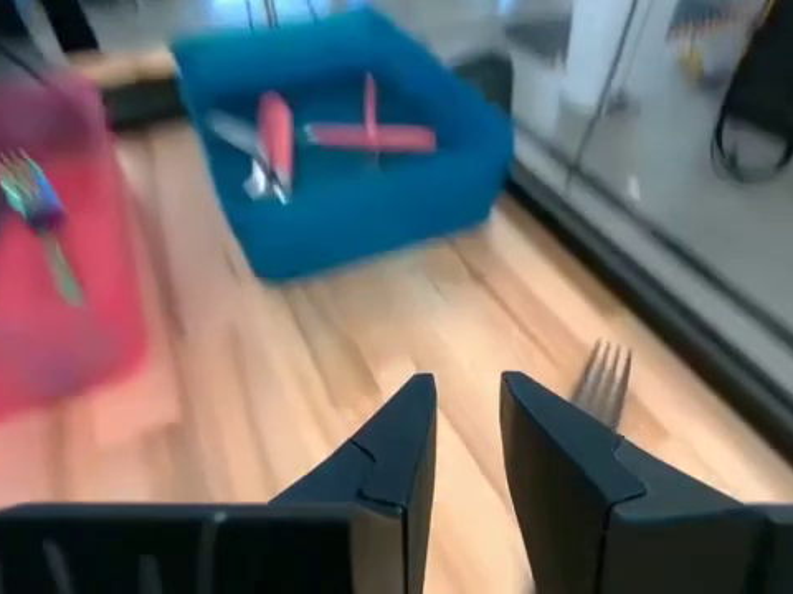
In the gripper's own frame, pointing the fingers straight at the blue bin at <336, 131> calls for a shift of 7.8 centimeters to the left and 3.3 centimeters up.
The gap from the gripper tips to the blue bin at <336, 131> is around 34.7 centimeters.
